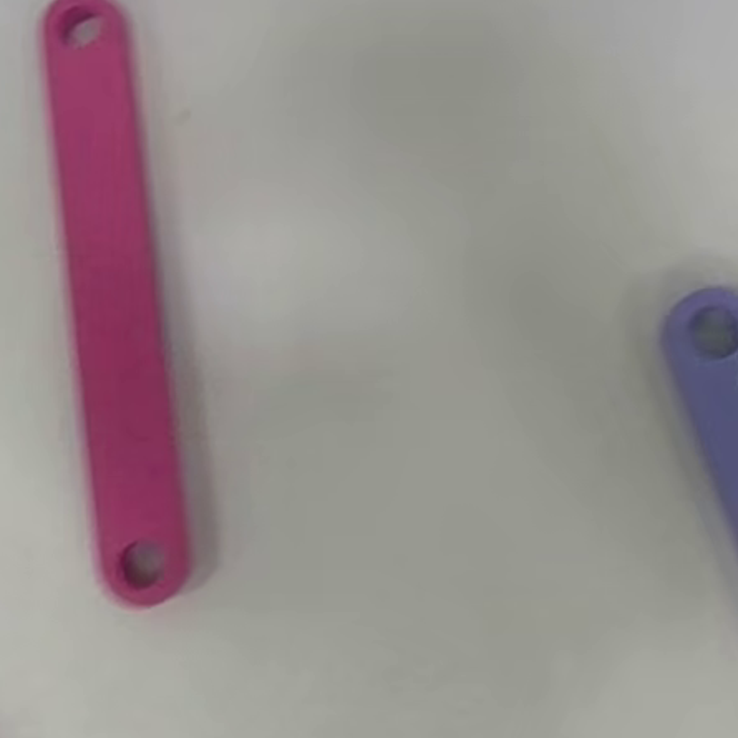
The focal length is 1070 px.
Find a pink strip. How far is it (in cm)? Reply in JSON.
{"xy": [133, 468], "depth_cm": 22.2}
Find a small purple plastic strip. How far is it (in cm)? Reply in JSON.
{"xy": [708, 330], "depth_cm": 20.1}
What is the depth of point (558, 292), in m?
0.213
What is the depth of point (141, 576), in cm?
22.3
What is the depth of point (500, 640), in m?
0.209
